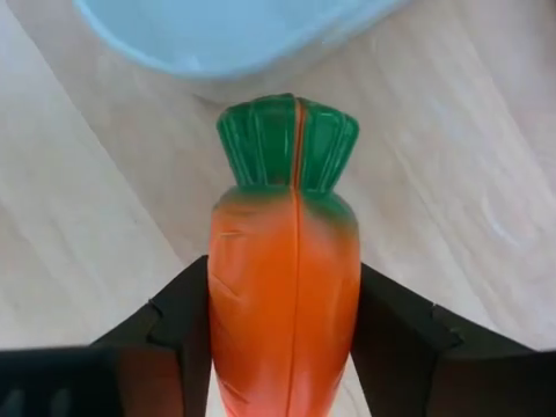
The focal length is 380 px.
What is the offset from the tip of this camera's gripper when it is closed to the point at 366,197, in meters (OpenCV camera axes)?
(0.033, -0.024, 0.041)

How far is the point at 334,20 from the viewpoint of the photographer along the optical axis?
0.14 m

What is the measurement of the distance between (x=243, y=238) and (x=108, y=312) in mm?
98

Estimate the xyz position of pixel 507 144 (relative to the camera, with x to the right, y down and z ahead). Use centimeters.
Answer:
(9.0, -2.5, 15.3)

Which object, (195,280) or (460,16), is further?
(460,16)

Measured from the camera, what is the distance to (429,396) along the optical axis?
63 mm

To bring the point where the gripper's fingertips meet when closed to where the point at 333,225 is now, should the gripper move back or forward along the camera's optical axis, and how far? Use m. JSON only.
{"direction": "back", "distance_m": 0.026}

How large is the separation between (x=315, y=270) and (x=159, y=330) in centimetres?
3.4

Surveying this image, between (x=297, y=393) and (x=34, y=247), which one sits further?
(x=34, y=247)

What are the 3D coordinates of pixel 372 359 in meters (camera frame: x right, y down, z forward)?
(0.021, 0.033, 0.084)

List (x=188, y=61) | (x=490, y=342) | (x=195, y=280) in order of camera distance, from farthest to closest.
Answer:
(x=188, y=61) → (x=195, y=280) → (x=490, y=342)

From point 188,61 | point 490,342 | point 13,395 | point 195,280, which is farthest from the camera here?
point 188,61

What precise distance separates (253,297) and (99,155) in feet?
0.33

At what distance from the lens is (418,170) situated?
0.15 metres

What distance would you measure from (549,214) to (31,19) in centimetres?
21.7

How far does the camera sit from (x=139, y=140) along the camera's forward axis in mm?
143

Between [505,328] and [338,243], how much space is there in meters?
0.12

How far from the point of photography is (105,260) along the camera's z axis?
0.478 ft

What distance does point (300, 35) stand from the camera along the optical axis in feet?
0.47

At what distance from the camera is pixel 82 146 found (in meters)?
0.14

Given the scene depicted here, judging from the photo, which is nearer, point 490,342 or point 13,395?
point 13,395

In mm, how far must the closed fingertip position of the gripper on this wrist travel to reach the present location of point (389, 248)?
61

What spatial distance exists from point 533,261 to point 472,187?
1.57 inches

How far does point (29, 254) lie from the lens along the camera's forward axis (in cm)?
14.4

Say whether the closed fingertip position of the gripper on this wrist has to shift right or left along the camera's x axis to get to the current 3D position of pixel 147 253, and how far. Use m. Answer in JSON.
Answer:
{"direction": "left", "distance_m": 0.054}

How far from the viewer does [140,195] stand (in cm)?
14.5

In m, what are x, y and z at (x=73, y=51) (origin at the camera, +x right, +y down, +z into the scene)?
(-0.079, -0.061, 0.139)
